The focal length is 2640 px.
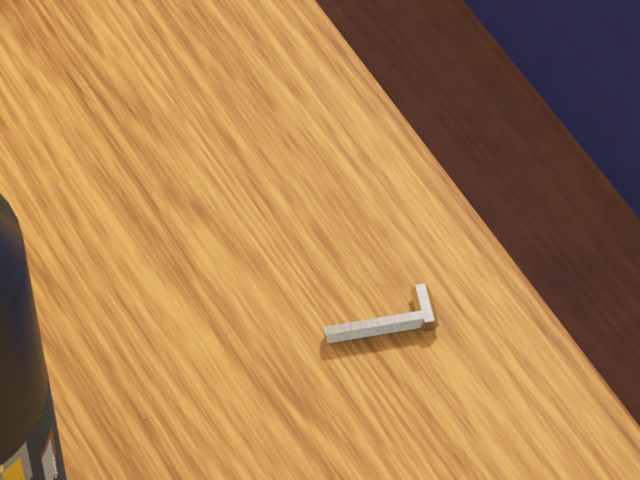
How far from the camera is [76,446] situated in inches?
43.60

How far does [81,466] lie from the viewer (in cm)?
110.2

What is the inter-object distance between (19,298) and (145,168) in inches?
12.78

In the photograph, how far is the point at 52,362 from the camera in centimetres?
113.3

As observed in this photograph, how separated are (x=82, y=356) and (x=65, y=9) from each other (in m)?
0.20

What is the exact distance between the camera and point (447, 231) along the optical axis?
1172 millimetres

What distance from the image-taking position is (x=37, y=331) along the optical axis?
0.91 meters

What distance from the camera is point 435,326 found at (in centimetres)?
113.7

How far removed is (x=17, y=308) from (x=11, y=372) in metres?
0.03

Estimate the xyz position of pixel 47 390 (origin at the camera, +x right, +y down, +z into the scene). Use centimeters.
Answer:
(-9.7, 5.3, 93.9)

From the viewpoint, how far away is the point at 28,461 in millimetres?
935

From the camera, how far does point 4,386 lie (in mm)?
891

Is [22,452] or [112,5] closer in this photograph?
[22,452]

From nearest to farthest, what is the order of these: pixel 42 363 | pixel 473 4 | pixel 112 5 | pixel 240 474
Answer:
pixel 42 363, pixel 240 474, pixel 112 5, pixel 473 4

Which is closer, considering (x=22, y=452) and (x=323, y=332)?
(x=22, y=452)

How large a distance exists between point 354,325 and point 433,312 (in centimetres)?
3.5

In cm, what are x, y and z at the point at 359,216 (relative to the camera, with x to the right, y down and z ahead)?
(1.8, -1.0, 117.7)

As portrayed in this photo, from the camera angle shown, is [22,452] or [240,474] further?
[240,474]

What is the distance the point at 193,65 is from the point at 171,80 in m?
0.01

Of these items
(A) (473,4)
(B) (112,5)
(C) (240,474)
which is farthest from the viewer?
(A) (473,4)

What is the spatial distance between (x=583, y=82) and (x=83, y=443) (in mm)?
881

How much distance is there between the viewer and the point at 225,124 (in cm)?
121.0

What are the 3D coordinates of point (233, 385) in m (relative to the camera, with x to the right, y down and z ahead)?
(-0.037, 0.062, 1.124)
